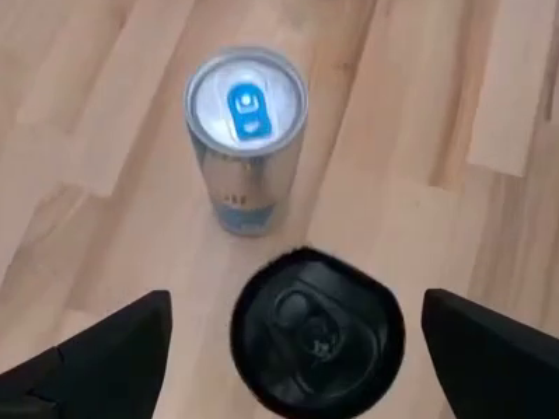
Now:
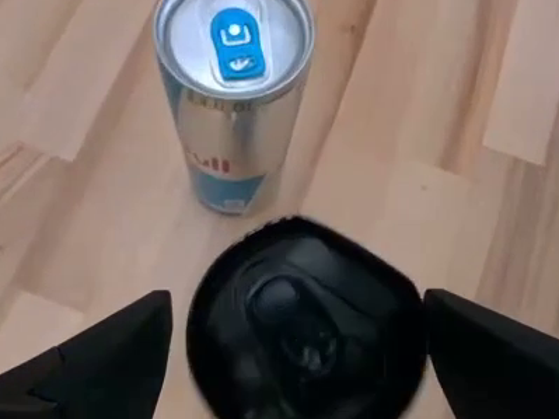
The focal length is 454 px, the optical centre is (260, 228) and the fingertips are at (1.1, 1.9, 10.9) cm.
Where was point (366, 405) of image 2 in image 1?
[362, 381]
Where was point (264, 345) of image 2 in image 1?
[285, 340]
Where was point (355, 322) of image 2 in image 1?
[353, 323]
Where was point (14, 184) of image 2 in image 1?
[63, 217]
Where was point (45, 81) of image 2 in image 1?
[85, 125]
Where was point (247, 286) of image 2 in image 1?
[271, 299]
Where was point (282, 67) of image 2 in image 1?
[285, 127]
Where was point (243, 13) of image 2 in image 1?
[251, 86]
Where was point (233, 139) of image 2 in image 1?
[248, 182]
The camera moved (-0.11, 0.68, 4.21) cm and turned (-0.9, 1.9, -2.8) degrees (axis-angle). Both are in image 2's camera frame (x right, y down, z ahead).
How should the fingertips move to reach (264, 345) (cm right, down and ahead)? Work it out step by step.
In image 1: (285, 340)
Lens distortion: small, but the point shifts too little to triangulate reliably
Estimated depth ~ 10.1 cm
Right of the camera = (x - centre x) * depth / focal length = (264 - 260) * 10.1 / 454 = 0.1 cm
Down from the camera = (y - centre y) * depth / focal length = (345 - 228) * 10.1 / 454 = 2.6 cm
From the fingertips = (right, down, depth) - fingertips = (0.1, 2.6, 10.1) - (1.1, 1.9, 10.9) = (-1.0, 0.7, -0.8) cm
Would the fingertips close on that exact spot? yes
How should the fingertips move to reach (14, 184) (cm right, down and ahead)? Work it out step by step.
In image 1: (63, 217)
Lens distortion: small
Without the rotation = (63, 217) rotated by (0.9, -1.9, 2.8) degrees = (46, 200)
Parallax in x = 46 - 14 = 32 px
Pixels from centre = 46 - 260 = -214 px
Depth = (focal length * move right - pixels from centre * move ahead) / parallax = (454 * (-0.11) - (-214) * 4.21) / 32 = (-49.94 - (-900.94)) / 32 = 851 / 32 = 26.6 cm
Right of the camera ~ -14.6 cm
Down from the camera ~ -2.6 cm
From the fingertips = (right, down, depth) - fingertips = (-14.6, -2.6, 26.6) - (1.1, 1.9, 10.9) = (-15.7, -4.5, 15.7) cm
Would the fingertips close on that exact spot? no
